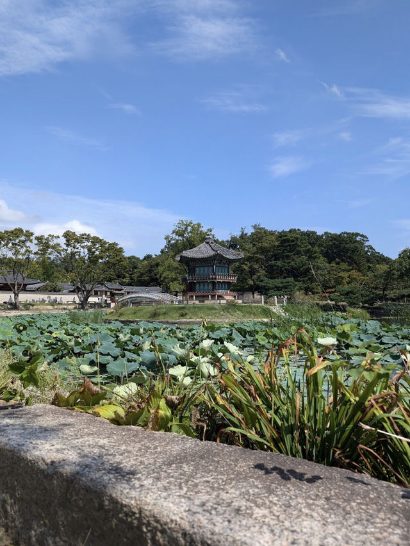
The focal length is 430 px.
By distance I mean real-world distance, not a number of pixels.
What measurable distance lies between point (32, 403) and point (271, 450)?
4.92ft

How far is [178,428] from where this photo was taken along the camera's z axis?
188cm

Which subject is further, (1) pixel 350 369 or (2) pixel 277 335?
(2) pixel 277 335

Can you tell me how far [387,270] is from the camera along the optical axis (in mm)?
36219

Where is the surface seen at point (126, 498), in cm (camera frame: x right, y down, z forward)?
(-20, 57, 108)

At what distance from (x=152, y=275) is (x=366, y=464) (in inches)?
2106

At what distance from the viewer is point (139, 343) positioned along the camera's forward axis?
4.78 m

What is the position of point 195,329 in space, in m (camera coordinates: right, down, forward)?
(-0.14, 0.87, 6.62)

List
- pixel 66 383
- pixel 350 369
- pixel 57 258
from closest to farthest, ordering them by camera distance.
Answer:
pixel 350 369 < pixel 66 383 < pixel 57 258

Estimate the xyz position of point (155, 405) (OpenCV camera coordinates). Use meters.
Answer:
(-0.23, 0.61, 1.96)

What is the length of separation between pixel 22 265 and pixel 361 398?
38603 mm

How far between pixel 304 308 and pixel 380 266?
3916cm

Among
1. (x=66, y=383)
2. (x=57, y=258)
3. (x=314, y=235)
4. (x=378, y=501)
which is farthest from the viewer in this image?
(x=314, y=235)

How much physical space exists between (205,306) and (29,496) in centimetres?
2420

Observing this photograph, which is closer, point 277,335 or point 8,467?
point 8,467

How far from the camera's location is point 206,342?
9.95ft

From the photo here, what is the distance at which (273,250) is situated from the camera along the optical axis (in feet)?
146

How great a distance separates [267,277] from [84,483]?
42.9 m

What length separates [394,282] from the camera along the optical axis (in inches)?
1431

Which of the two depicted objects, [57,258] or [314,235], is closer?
[57,258]

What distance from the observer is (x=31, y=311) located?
33500 mm

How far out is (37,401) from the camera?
2633mm

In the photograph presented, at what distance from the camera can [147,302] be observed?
97.0ft
